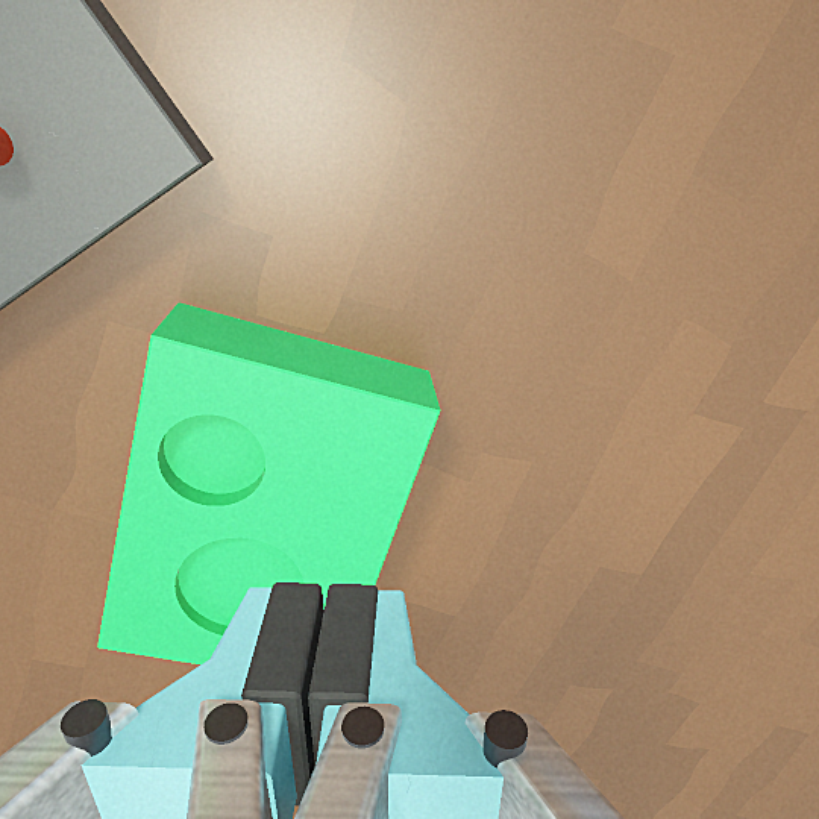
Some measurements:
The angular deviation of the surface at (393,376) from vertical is 0°.
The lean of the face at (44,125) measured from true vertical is 90°.
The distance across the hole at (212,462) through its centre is 2.3 centimetres.
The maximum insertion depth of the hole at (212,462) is 0.5 centimetres.
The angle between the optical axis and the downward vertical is 26°.
